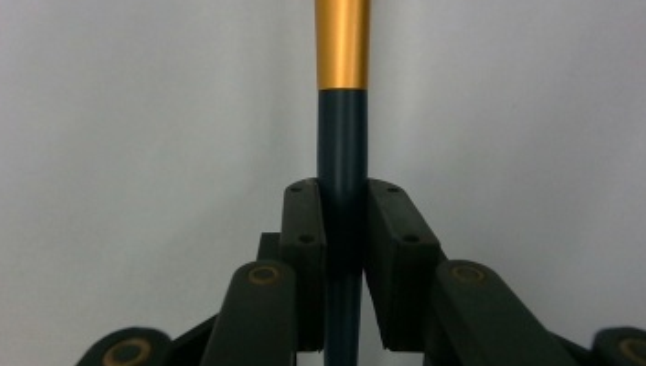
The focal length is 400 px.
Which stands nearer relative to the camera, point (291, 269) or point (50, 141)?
point (291, 269)

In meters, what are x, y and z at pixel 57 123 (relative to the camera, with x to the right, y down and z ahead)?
(-0.090, -0.020, 0.130)

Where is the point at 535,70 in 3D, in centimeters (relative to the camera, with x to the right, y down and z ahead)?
(6.9, -3.7, 13.2)

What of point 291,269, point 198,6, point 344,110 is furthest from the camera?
point 198,6

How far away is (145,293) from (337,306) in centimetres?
7.3

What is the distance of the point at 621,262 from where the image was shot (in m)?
0.134

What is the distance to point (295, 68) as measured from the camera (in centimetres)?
13.1

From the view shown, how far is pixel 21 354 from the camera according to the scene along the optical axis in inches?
5.20

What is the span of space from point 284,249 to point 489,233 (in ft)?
0.290

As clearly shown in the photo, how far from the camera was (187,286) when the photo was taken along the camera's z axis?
0.132 m

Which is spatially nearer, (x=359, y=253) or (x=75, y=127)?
(x=359, y=253)

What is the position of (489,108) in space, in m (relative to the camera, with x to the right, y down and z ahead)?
(0.055, -0.024, 0.132)

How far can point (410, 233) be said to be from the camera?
0.074 metres

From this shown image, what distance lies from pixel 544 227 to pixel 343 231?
79 mm

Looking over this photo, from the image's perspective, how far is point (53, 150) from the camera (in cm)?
13.1

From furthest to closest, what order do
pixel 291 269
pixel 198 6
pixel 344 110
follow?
pixel 198 6
pixel 344 110
pixel 291 269

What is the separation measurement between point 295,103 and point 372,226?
2.32 inches

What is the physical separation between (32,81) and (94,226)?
5.3cm

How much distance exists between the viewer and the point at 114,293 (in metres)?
0.132

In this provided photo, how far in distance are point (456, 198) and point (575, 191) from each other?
0.129ft

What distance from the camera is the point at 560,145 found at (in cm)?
13.3

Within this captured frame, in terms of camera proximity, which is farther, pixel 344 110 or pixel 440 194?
pixel 440 194

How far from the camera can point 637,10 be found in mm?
132
